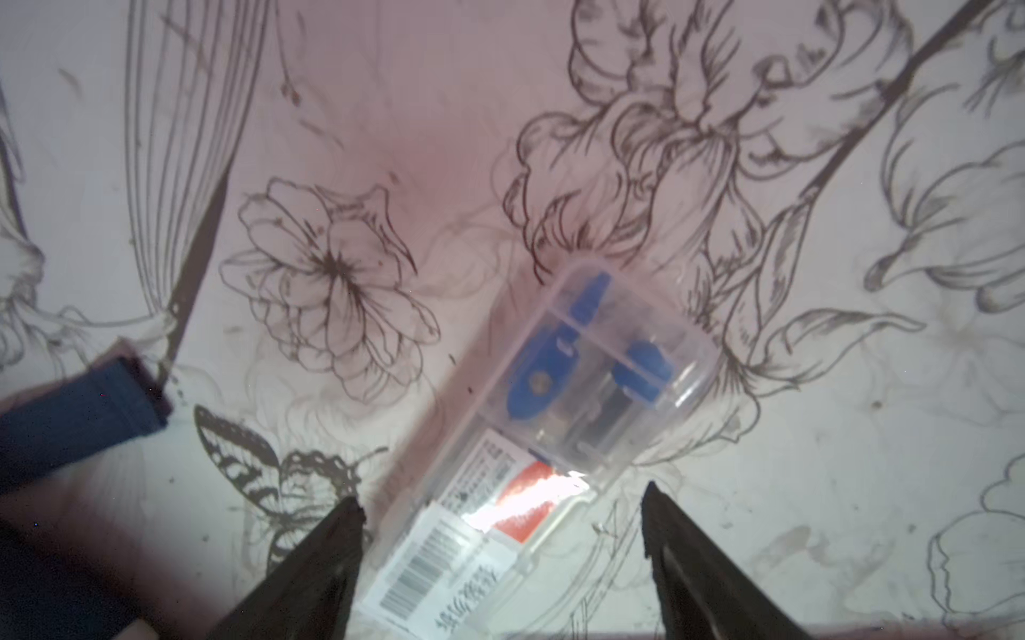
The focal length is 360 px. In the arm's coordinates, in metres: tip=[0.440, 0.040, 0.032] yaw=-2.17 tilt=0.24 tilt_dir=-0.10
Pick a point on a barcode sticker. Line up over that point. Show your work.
Barcode sticker: pixel (446, 565)
Where the gripper would land: (500, 505)
Offset right in the image ~ -0.016 m
Offset up in the image ~ -0.022 m
Image right, in the arm's axes = (cos(yaw), sin(yaw)) = (cos(-2.17), sin(-2.17)) = (-0.564, -0.826)
Image up, in the arm's axes = (-sin(yaw), cos(yaw)) = (0.826, -0.564)
Move = offset right * image right + offset up * image up = -0.016 * (-0.564, -0.826) + (-0.022) * (0.826, -0.564) = (-0.009, 0.026) m
New position = tip + move = (0.440, 0.040) + (-0.009, 0.026) = (0.431, 0.066) m
Distance to move = sqrt((-0.009)**2 + 0.026**2) = 0.028 m
Lined up already (within 0.02 m)? 0.028 >= 0.02, so no
